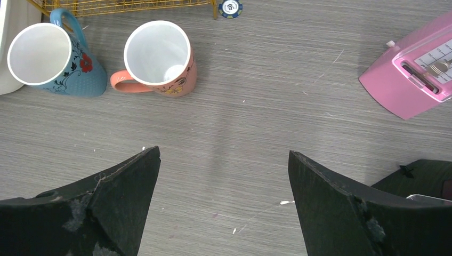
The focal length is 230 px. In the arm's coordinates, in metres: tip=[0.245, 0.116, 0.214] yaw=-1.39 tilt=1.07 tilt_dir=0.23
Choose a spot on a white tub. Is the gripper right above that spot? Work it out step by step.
White tub: at (19, 14)
Going straight down, the gripper lands at: (237, 164)
Error right in the picture: about -0.324 m
Error up in the picture: about 0.220 m
Picture right, in the arm's axes = (cos(yaw), sin(yaw)) = (cos(-1.39), sin(-1.39)) = (0.180, -0.984)
Picture up, in the arm's axes = (-sin(yaw), cos(yaw)) = (0.984, 0.180)
Move = error right * picture right + error up * picture up = -0.324 * (0.180, -0.984) + 0.220 * (0.984, 0.180) = (0.158, 0.358) m
Target = tip + move = (0.245, 0.116) + (0.158, 0.358) = (0.403, 0.474) m
Length of the move = sqrt(0.158^2 + 0.358^2) = 0.391 m
Lined up (within 0.02 m)? 0.391 >= 0.02, so no
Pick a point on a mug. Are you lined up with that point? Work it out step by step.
Mug: at (54, 65)
Going straight down, the gripper lands at: (237, 164)
Error right in the picture: about -0.252 m
Error up in the picture: about 0.134 m
Picture right, in the arm's axes = (cos(yaw), sin(yaw)) = (cos(-1.39), sin(-1.39)) = (0.180, -0.984)
Picture up, in the arm's axes = (-sin(yaw), cos(yaw)) = (0.984, 0.180)
Move = error right * picture right + error up * picture up = -0.252 * (0.180, -0.984) + 0.134 * (0.984, 0.180) = (0.086, 0.272) m
Target = tip + move = (0.245, 0.116) + (0.086, 0.272) = (0.331, 0.388) m
Length of the move = sqrt(0.086^2 + 0.272^2) = 0.285 m
Lined up (within 0.02 m)? 0.285 >= 0.02, so no
